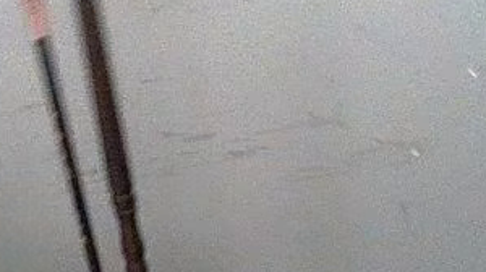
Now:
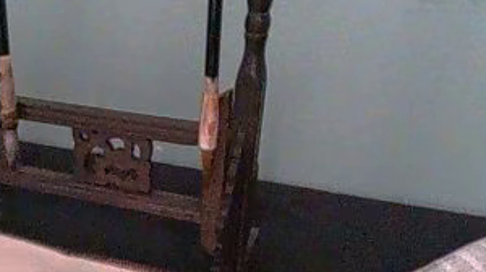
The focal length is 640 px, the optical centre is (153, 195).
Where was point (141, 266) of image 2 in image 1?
out of view
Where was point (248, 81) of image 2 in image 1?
out of view
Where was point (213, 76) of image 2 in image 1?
out of view
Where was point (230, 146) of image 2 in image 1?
out of view
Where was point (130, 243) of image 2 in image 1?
out of view
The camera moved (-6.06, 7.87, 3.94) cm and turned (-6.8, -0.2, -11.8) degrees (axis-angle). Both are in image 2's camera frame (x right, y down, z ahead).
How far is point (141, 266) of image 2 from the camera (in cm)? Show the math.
Same point in image 1: out of view, so can't triangulate
Estimated depth ~ 40.5 cm
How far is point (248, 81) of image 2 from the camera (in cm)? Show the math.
Same point in image 1: out of view, so can't triangulate
Estimated depth ~ 31.2 cm
